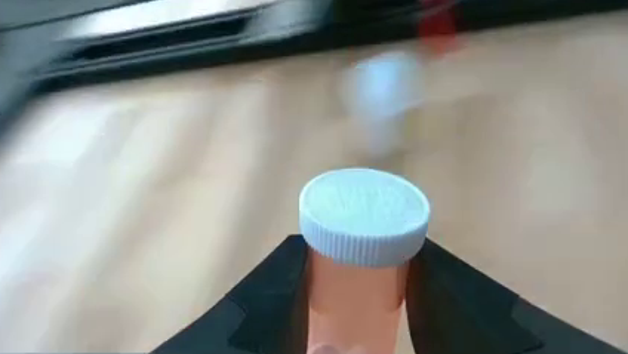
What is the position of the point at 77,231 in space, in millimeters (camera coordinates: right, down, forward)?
(-180, 42, 365)

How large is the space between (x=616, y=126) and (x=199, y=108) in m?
0.323

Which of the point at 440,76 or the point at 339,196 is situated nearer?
the point at 339,196

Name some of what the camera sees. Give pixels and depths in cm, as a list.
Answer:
- white cap (365, 215): 9.3 cm
- small pink medicine bottle (354, 325): 10.1 cm

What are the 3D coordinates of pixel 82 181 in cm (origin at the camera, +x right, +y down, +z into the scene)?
(-19.8, 0.4, 40.9)

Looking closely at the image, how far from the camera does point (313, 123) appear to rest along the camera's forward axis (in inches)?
14.64

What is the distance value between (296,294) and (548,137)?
0.268m

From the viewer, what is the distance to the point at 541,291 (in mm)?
235

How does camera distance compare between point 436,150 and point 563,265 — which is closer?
point 563,265

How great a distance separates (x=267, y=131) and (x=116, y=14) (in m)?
0.379

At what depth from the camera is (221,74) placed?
0.462m

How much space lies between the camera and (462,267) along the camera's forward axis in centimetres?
8.8

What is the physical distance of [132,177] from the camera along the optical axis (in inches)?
15.42

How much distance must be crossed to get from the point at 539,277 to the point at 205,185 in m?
0.233

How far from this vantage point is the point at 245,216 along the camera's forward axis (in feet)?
1.068

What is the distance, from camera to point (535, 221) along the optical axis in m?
0.260

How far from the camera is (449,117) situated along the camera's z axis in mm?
334

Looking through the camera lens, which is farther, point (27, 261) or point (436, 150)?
point (27, 261)
